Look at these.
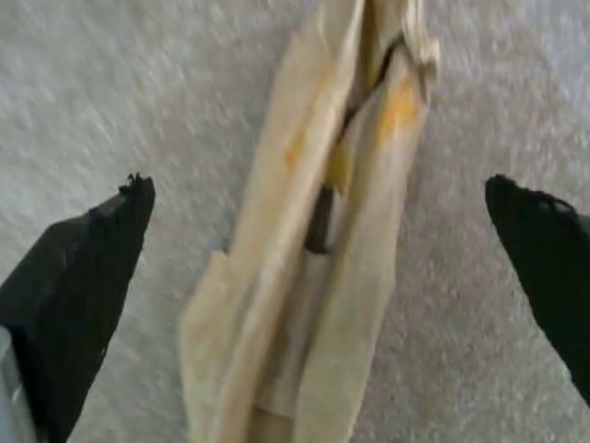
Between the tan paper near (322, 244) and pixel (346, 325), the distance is 1.0 inches.
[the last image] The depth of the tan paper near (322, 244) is 6.7 inches.
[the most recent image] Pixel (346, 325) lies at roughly 6.4 inches from the camera.
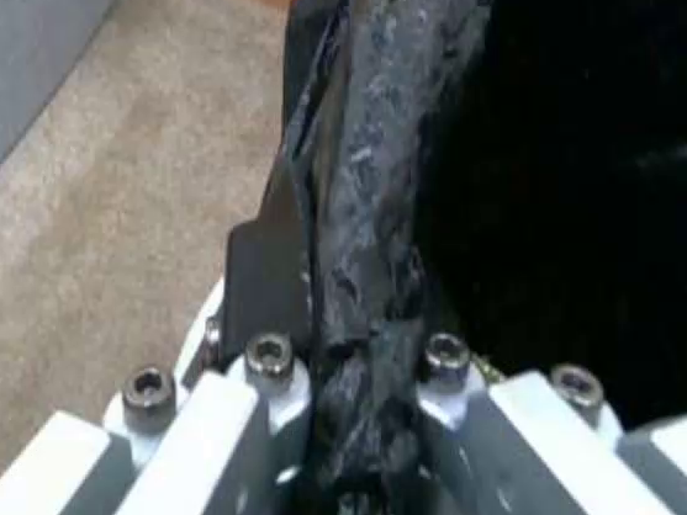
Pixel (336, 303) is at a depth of 4.0 inches.
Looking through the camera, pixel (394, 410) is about 3.9 inches away.
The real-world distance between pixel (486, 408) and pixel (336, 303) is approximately 1.0 inches.
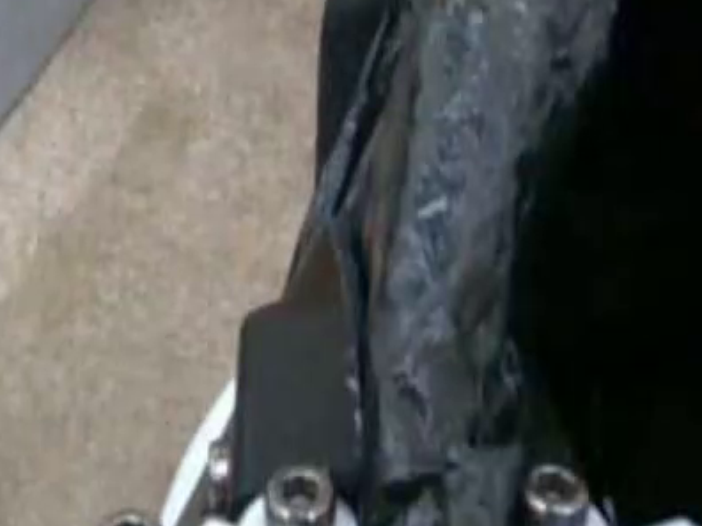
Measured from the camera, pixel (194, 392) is 21.0 inches away.
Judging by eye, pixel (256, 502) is 4.0 inches from the camera.
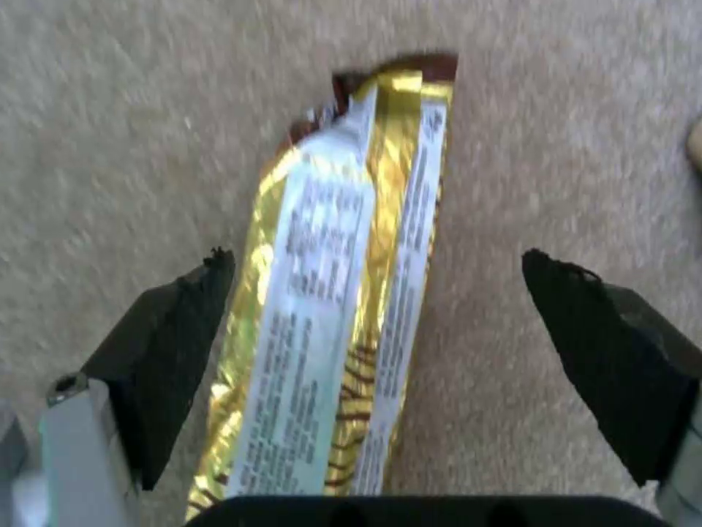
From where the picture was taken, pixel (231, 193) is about 6.2 inches away.
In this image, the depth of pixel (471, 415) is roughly 6.3 inches.
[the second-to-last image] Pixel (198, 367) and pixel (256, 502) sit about 17.8 inches from each other.
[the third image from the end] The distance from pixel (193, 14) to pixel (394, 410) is 28.4 inches.
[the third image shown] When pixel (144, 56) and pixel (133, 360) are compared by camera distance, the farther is pixel (144, 56).
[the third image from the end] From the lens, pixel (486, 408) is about 3.6 inches away.
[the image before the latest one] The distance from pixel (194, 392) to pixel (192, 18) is 11.1 inches.
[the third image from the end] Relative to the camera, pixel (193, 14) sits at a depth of 29.3 inches.
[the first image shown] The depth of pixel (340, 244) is 6.6 inches.
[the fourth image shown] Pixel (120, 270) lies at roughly 5.8 inches from the camera.
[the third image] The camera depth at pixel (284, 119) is 26.4 inches.
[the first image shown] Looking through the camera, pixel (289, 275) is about 6.3 inches away.
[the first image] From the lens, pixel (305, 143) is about 6.5 inches away.
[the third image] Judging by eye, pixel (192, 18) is 28.1 inches from the camera.
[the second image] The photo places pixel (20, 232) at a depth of 21.2 inches.
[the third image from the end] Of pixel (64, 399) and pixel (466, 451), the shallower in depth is pixel (466, 451).
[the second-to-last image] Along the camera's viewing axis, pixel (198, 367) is 21.4 inches out.
